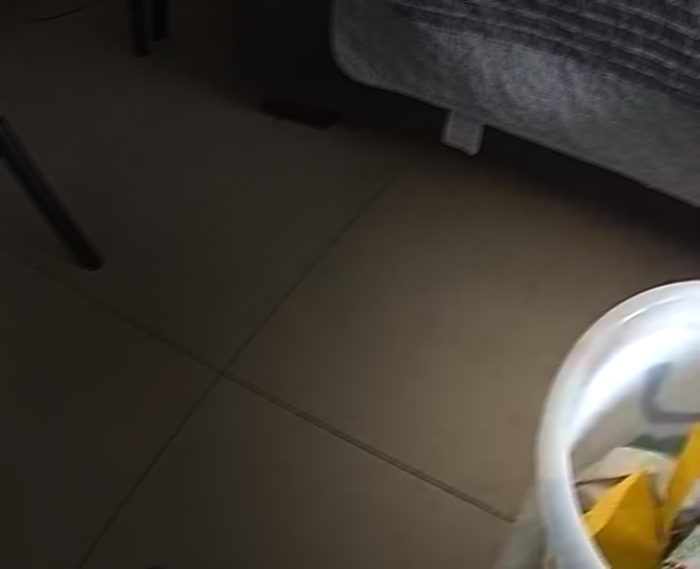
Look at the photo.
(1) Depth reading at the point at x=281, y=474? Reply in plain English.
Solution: About 0.55 meters from the camera.
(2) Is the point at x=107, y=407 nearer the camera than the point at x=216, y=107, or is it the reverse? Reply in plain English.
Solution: The nearer one is the point at x=107, y=407.
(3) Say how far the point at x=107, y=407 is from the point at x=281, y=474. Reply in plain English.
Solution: It comes to 0.21 meters.
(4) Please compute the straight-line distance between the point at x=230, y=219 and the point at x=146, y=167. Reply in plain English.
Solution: Somewhere around 0.21 meters.
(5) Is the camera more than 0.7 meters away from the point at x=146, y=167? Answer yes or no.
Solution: yes
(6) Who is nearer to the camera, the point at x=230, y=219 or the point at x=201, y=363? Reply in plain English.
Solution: Should be the point at x=201, y=363.
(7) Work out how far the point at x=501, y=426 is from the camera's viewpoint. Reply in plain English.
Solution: About 0.56 meters.
